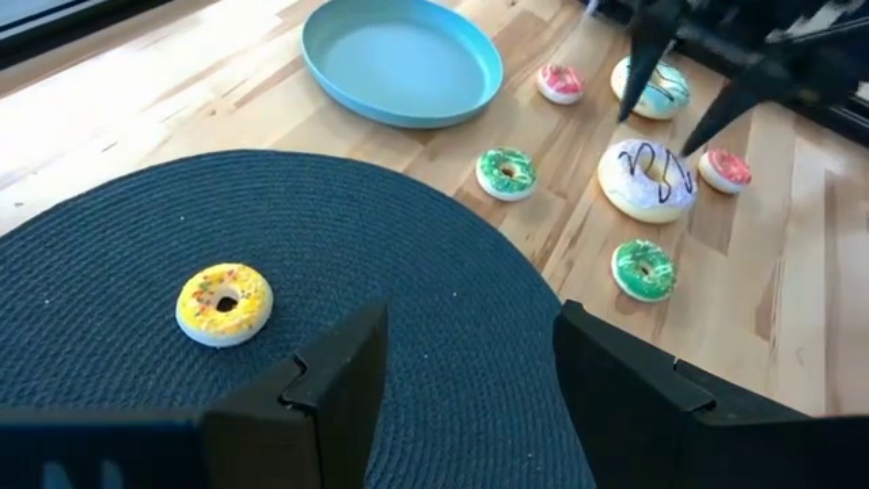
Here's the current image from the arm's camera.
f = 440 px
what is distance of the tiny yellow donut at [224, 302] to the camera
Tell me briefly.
Roughly 0.258 m from the viewpoint.
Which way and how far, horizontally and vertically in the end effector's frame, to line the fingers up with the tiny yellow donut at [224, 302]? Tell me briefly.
The gripper should go 0.136 m left and 0.063 m down.
